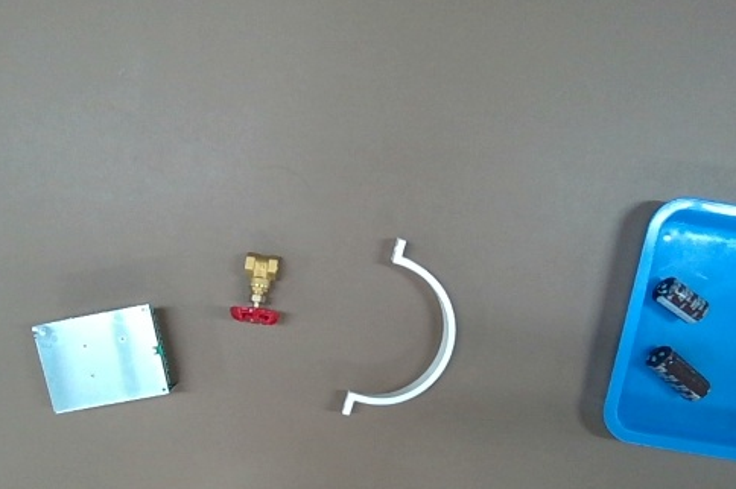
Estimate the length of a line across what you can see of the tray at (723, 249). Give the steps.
True size ≈ 26.2 cm
Edges: (692, 451), (732, 205)
Size in pixels = sqrt((732 - 692)^2 + (451 - 205)^2) = 249 px
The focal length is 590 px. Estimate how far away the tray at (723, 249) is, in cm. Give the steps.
Distance = focal length * true size / size in pixels = 590 * 26.2 / 249 = 62.1 cm
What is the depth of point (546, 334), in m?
0.643
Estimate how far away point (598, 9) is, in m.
0.595
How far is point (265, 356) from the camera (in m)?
0.656
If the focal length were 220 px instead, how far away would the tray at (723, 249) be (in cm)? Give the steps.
Distance = focal length * true size / size in pixels = 220 * 26.2 / 249 = 23.1 cm
